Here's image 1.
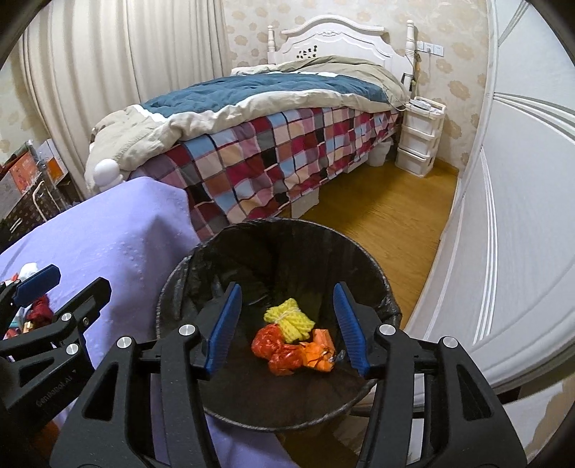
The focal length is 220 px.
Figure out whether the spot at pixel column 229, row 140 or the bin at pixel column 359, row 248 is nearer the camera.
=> The bin at pixel column 359, row 248.
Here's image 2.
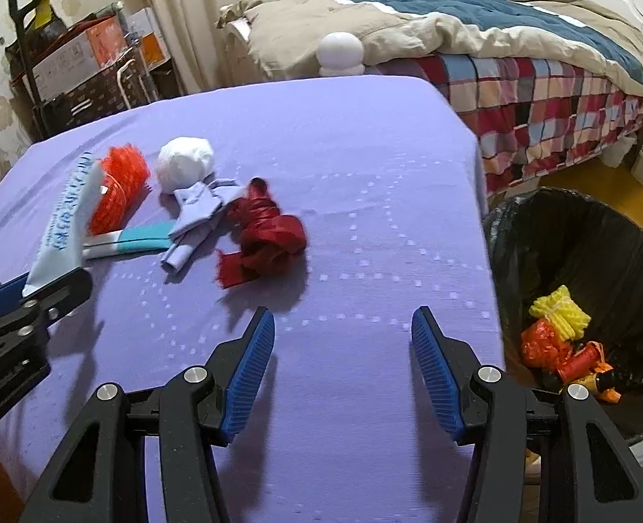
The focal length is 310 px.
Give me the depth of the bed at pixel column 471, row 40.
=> 38.2 cm.
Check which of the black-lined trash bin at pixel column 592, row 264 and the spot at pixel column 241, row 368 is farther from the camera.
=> The black-lined trash bin at pixel column 592, row 264.
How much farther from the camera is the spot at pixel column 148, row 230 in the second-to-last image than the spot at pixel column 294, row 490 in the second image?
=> 14.0 cm.
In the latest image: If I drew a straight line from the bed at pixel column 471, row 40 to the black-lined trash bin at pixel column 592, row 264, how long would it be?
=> 39.7 cm.
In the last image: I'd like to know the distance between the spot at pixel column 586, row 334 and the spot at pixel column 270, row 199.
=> 37.7 cm.
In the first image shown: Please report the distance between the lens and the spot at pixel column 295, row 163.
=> 76.1 cm.
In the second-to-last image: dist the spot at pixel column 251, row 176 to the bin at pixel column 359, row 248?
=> 45.3 cm.
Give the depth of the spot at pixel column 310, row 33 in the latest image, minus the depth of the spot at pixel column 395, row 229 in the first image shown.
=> -66.1 cm.
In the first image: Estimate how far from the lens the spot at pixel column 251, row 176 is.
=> 63.1 cm.
